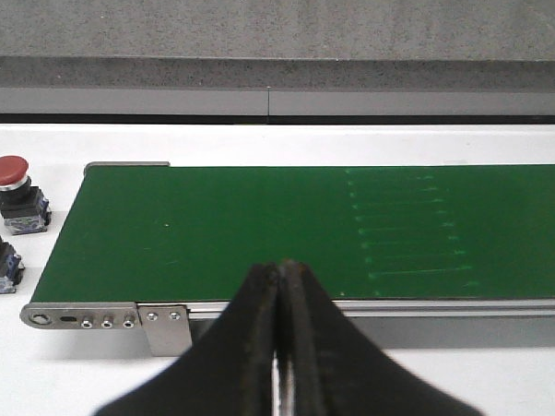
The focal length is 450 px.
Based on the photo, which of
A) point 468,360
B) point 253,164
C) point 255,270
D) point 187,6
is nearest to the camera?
point 255,270

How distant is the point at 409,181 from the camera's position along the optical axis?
0.404 metres

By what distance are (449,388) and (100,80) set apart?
48.2 centimetres

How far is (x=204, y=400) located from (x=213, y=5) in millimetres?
575

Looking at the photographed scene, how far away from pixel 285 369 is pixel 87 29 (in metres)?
0.550

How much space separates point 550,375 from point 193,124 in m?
0.451

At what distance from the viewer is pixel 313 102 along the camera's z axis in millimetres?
578

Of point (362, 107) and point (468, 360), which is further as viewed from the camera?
point (362, 107)

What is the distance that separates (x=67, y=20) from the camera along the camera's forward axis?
0.548m

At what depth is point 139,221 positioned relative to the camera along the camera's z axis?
363 mm

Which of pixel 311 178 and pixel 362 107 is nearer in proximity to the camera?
pixel 311 178

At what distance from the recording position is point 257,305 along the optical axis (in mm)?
95

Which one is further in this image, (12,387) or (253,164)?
(253,164)

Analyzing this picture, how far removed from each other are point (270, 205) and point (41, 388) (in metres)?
0.217

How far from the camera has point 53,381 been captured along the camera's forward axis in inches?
13.41

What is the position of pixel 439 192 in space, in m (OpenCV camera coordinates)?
(0.141, -0.014, 0.395)

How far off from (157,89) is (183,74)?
39mm

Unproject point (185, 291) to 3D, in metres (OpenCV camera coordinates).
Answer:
(-0.064, 0.058, 0.319)

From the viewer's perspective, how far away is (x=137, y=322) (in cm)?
31.6

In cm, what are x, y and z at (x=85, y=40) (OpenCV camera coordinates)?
(-22.5, -19.6, 52.5)

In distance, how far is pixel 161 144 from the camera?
0.541m

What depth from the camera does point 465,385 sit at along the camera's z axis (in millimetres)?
353

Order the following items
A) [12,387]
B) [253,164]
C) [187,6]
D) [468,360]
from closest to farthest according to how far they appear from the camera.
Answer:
[12,387] < [468,360] < [253,164] < [187,6]
